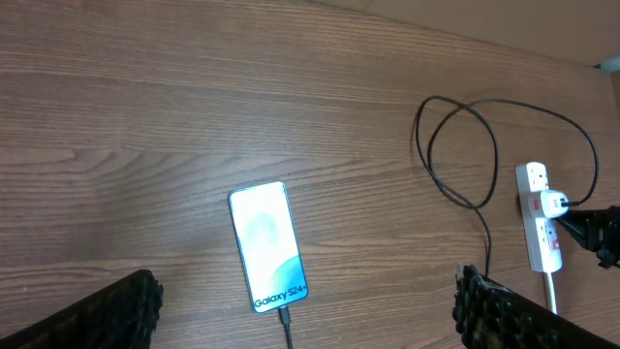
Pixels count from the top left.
- jaw tips to the phone at (259,203) forward along the gripper's axis: 28.3 centimetres
- the phone at (259,203) left/right from fingers: 6.8 centimetres to the left
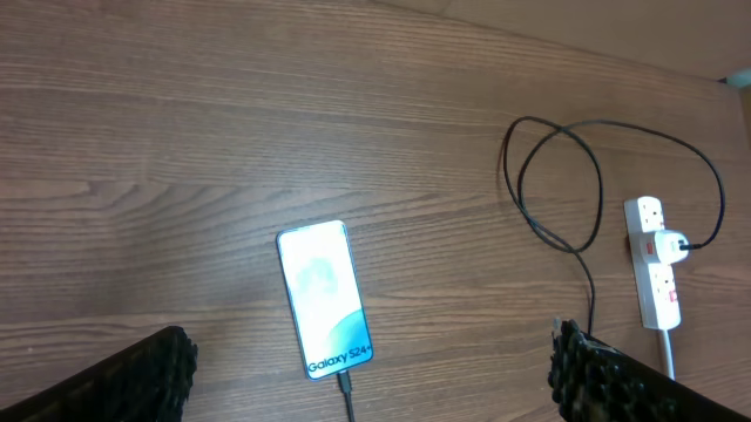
- jaw tips to the phone at (313,245) forward along the gripper's axis: 28.4 centimetres
- the phone at (313,245) left/right from fingers: 6.8 centimetres to the left
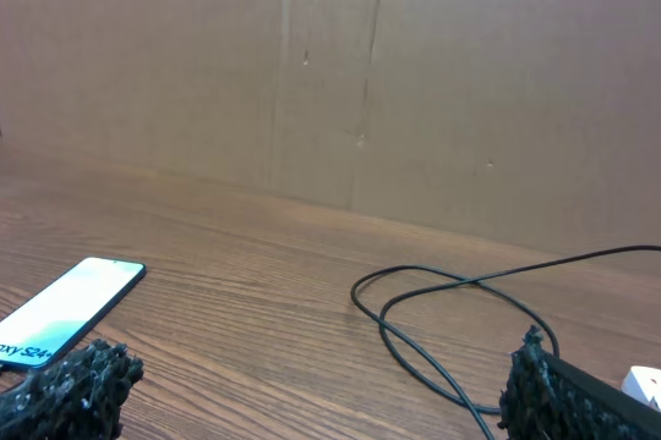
- jaw tips to the phone at (32,337) forward along the gripper's axis: 18.8 centimetres
- the phone at (32,337) left/right from fingers: 24.6 centimetres to the left
